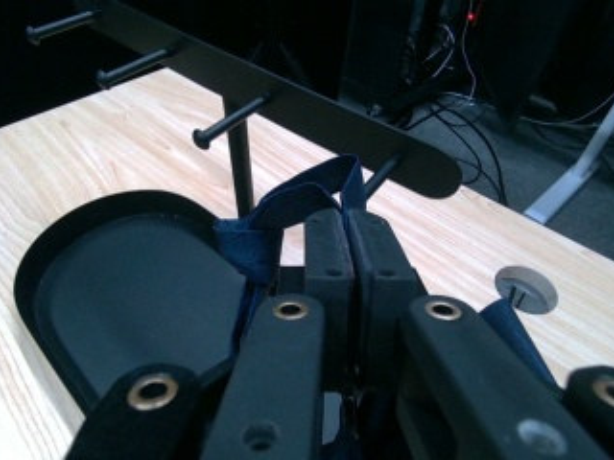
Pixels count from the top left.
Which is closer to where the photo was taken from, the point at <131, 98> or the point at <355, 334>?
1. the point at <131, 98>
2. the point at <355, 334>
2.
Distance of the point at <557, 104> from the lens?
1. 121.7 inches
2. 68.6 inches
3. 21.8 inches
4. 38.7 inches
2.
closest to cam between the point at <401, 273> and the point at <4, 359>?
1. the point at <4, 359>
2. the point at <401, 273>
2.
